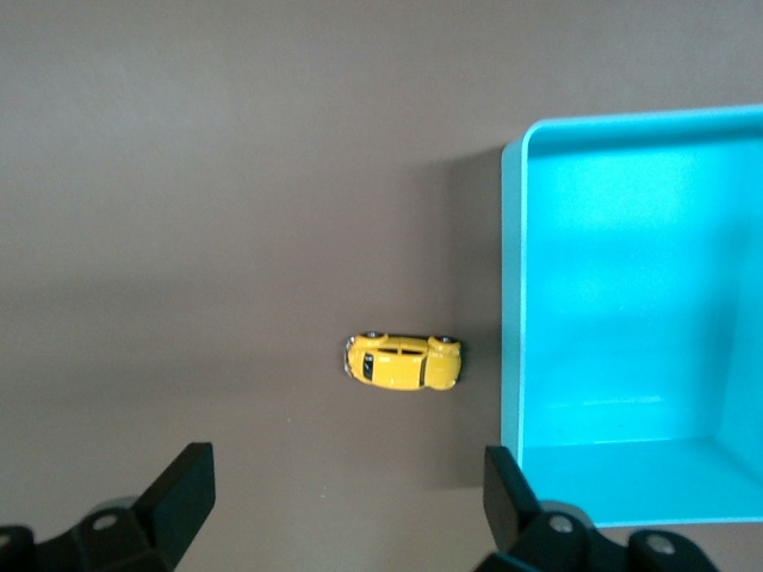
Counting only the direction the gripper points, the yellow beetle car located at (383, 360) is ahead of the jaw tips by twenty-four centimetres.
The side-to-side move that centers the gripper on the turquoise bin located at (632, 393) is twenty-six centimetres to the right.
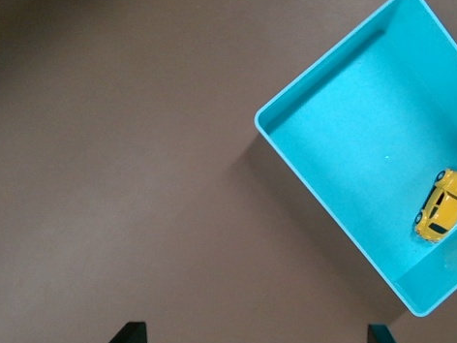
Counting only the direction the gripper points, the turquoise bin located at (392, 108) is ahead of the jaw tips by thirty-nine centimetres.
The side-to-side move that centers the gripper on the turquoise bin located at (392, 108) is seventeen centimetres to the right.
